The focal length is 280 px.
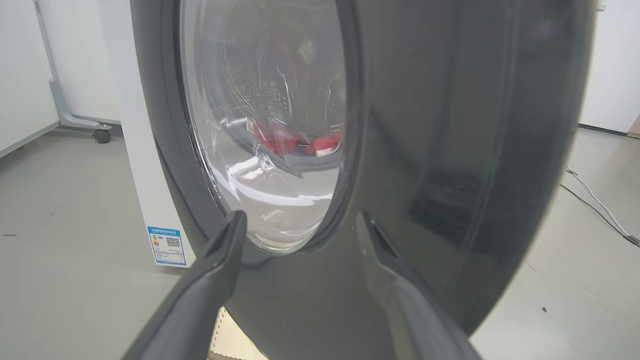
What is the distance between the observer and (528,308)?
2.370 ft

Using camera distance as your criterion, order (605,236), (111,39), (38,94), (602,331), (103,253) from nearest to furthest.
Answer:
1. (111,39)
2. (103,253)
3. (602,331)
4. (38,94)
5. (605,236)

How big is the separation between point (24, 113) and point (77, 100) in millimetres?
182

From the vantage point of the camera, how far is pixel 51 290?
1.518 ft

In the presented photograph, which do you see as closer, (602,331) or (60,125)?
(602,331)

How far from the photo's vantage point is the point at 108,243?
0.575 metres

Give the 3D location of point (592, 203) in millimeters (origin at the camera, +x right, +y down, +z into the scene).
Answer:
(1332, 114, 1355)

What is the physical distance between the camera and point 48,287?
0.464 meters

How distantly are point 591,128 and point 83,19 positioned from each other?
389.3 cm

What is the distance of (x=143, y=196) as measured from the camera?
0.544 metres

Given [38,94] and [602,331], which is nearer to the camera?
[602,331]

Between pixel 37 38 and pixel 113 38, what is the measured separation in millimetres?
851

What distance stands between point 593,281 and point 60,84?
199.7cm

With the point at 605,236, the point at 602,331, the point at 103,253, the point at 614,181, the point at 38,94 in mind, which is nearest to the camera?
the point at 103,253

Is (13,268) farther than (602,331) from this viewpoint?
No

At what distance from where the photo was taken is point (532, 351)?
61.3cm

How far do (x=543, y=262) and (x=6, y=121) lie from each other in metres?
1.809

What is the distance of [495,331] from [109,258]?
879mm

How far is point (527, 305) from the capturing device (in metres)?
0.728

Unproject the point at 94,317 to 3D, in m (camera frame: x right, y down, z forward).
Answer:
(-0.398, 0.244, 0.448)

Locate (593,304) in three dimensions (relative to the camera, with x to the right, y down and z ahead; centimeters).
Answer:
(80.4, 36.5, 79.2)

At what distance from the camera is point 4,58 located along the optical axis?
77.0 cm

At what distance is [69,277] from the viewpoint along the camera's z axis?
49.0cm
